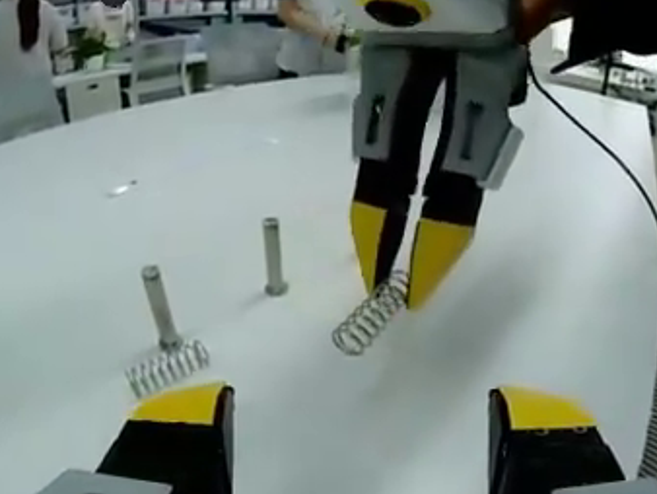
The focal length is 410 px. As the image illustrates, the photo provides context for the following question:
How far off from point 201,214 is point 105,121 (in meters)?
0.66

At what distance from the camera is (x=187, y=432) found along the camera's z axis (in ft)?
0.31

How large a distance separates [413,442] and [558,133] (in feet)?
2.60

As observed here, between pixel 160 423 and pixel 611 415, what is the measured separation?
0.749 feet

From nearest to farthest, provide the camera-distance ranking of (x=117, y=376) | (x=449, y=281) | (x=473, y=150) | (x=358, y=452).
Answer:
(x=473, y=150) → (x=358, y=452) → (x=117, y=376) → (x=449, y=281)

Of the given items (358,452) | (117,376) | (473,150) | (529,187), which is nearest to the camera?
(473,150)

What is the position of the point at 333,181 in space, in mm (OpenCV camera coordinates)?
(5, -79, 497)

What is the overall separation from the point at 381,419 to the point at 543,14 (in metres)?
0.23

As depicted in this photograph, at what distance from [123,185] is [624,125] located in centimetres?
120.8

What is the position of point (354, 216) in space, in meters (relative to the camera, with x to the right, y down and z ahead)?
(0.013, -0.015, 0.203)

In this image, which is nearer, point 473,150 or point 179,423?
point 179,423

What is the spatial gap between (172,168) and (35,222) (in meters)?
0.22

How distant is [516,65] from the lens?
0.15 m

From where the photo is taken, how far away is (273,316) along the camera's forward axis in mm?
280

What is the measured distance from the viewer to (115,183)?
50.4 cm

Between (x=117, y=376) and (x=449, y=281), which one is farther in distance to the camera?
(x=449, y=281)

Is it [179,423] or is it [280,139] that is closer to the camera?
[179,423]

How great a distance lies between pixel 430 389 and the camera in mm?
220

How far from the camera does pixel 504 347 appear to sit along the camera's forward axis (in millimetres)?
244

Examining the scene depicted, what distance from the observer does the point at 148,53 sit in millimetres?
2579

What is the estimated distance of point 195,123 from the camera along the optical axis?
2.617ft

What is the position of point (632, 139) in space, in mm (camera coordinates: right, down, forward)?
(725, -242, 763)

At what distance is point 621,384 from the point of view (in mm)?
201
